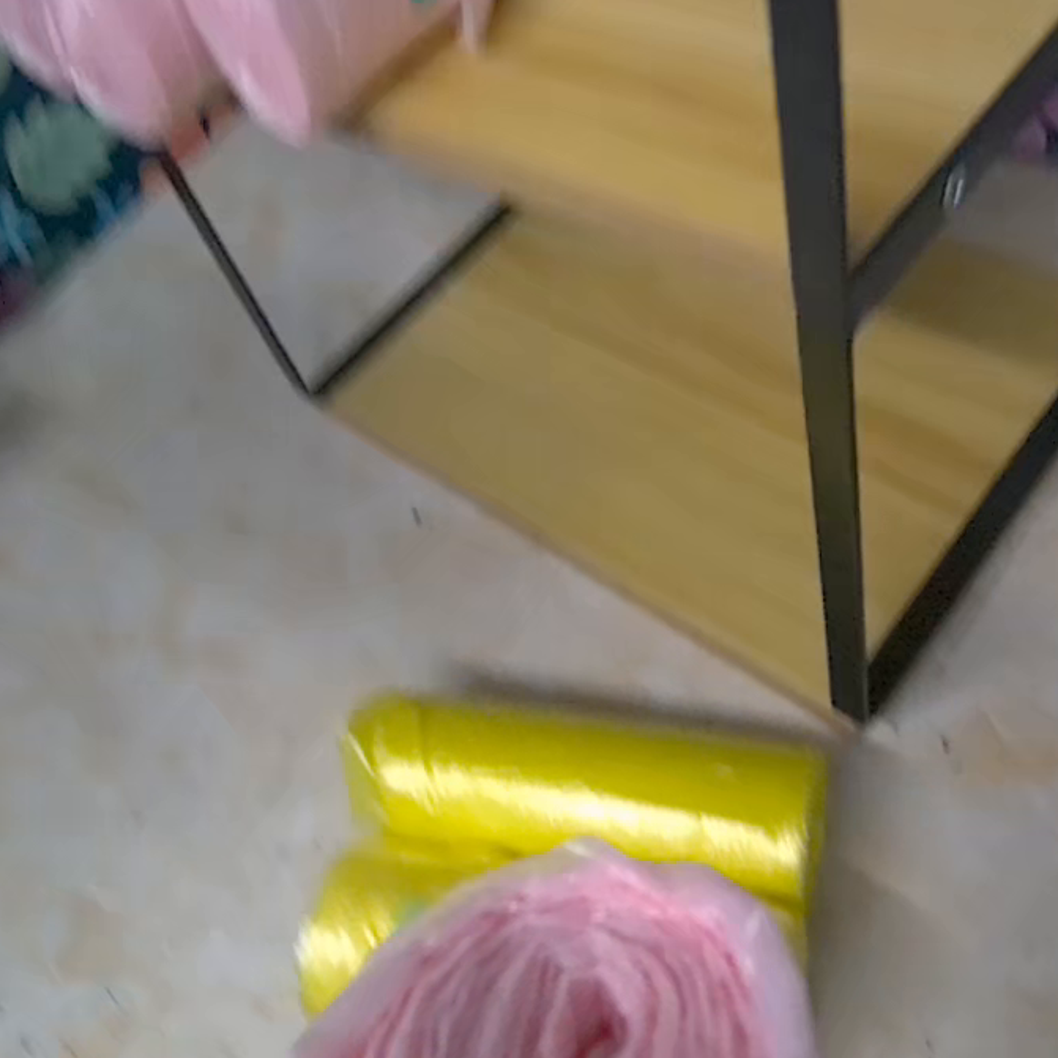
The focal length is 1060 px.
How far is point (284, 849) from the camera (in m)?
0.371
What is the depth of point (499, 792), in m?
0.310
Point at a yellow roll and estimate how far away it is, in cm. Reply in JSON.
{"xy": [513, 779], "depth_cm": 30.9}
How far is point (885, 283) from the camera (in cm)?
20.9
